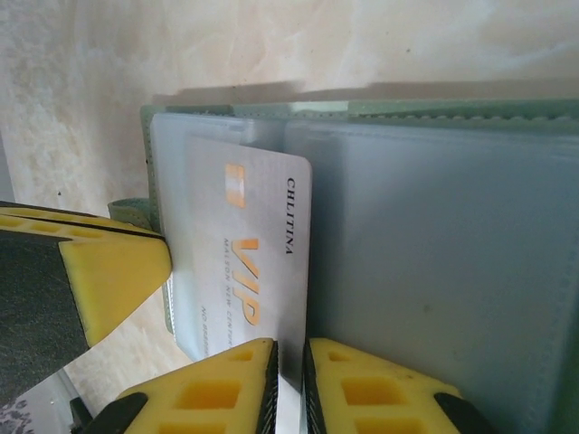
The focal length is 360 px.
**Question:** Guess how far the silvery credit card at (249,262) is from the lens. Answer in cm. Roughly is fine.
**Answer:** Around 10 centimetres.

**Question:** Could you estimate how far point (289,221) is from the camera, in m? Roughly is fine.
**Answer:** About 0.08 metres from the camera.

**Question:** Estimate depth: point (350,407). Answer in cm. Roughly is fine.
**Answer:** Depth: 6 centimetres.

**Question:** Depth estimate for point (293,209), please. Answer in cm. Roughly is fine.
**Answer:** Maybe 8 centimetres.

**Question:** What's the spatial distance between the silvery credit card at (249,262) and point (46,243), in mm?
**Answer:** 61 millimetres

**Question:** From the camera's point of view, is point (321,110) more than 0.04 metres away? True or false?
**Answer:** True.

